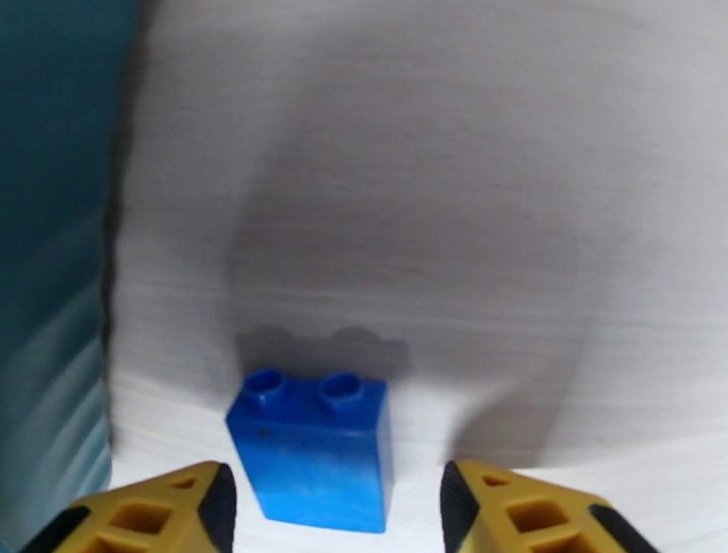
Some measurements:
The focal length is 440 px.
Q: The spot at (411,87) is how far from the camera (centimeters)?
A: 6.1
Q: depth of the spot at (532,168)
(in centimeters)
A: 6.3
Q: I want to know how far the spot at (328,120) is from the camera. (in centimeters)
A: 6.6
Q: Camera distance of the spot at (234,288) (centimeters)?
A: 8.3
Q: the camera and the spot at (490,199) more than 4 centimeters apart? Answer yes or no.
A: yes
